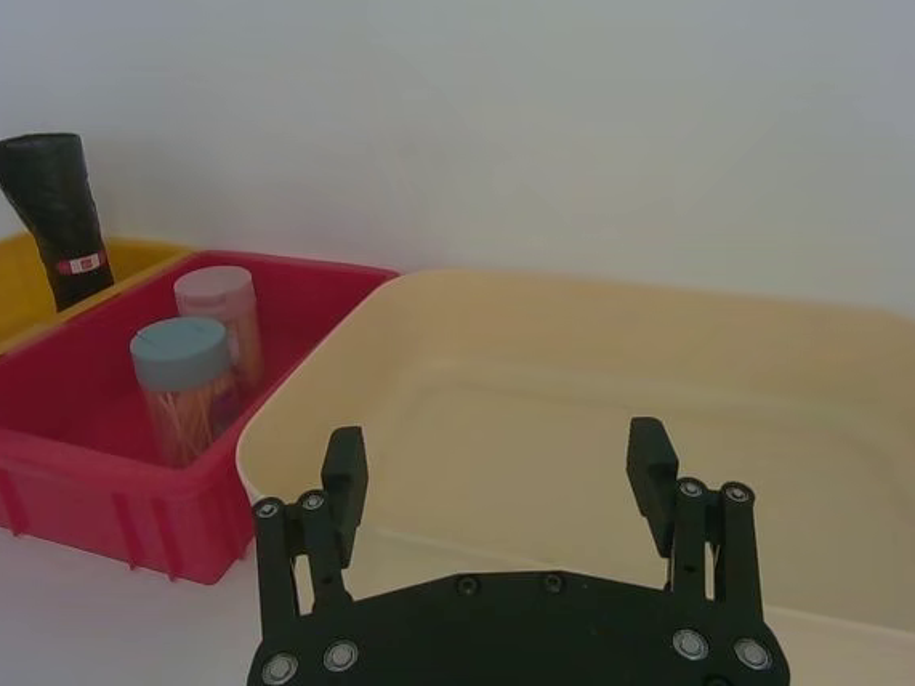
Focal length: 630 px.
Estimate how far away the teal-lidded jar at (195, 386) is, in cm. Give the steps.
Actual size: about 4.5 cm
Endpoints: (147, 399), (232, 378)
Size in the image = sqrt((232 - 147)^2 + (399 - 378)^2) = 88 px
Depth = focal length * actual size / size in the image = 630 * 4.5 / 88 = 32.2 cm
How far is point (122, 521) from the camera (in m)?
0.28
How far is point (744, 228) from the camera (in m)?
0.39
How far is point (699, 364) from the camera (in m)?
0.42
